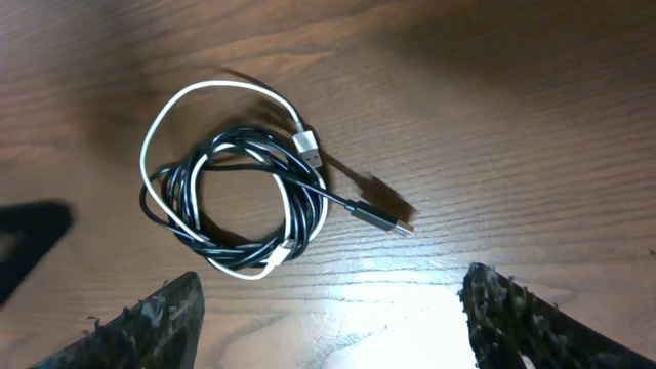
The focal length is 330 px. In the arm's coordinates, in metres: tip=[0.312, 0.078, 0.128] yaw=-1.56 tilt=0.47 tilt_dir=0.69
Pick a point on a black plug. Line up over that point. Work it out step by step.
Black plug: pixel (395, 219)
Going straight down, the gripper lands at: (384, 226)
Gap right in the picture ≈ 0.007 m
Gap up in the picture ≈ 0.004 m
Picture right, in the arm's axes = (cos(yaw), sin(yaw)) = (cos(-1.56), sin(-1.56)) = (0.011, -1.000)
Picture up, in the arm's axes = (-sin(yaw), cos(yaw)) = (1.000, 0.011)
Move = gap right · picture right + gap up · picture up = 0.007 · (0.011, -1.000) + 0.004 · (1.000, 0.011) = (0.004, -0.007) m
Target = tip + move = (0.312, 0.078) + (0.004, -0.007) = (0.316, 0.071) m
Length of the move = √(0.004² + (-0.007)²) = 0.008 m
Lined up already (within 0.02 m)? 0.008 < 0.02, so yes
